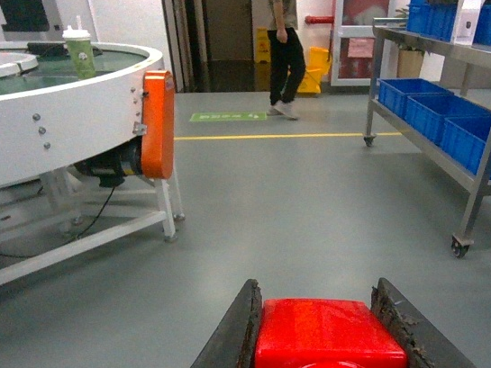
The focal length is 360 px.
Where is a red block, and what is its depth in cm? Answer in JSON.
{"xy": [325, 333], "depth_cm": 7.8}
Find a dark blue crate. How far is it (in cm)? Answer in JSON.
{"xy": [395, 90], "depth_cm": 239.9}
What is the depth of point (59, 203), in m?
1.79
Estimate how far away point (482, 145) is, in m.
1.56
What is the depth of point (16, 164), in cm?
106.9
